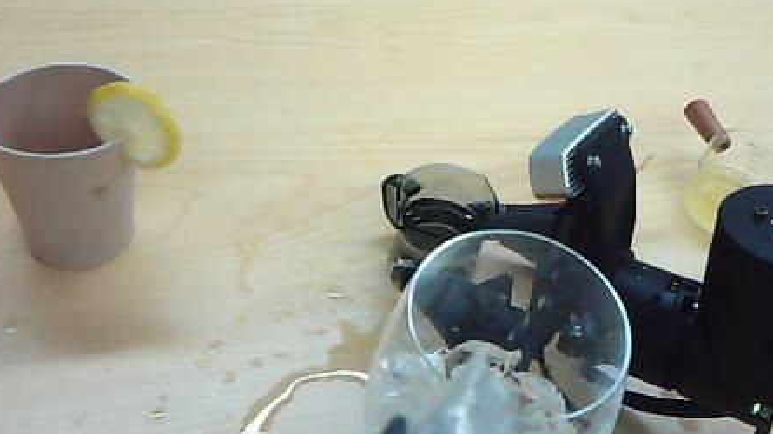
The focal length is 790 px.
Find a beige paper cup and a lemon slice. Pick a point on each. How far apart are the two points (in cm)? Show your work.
Beige paper cup: at (70, 170), depth ≈ 37.8 cm
Lemon slice: at (136, 118), depth ≈ 38.0 cm
Offset in the image plane ≈ 3.9 cm
Depth offset = 38.0 - 37.8 = 0.2 cm
Distance = √(offset in the image plane² + depth offset²) = √(3.9² + 0.2²) = 3.9 cm
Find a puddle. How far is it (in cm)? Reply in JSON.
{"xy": [311, 419], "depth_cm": 39.4}
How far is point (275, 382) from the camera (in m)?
0.405
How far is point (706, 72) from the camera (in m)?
0.727
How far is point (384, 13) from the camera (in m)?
0.688
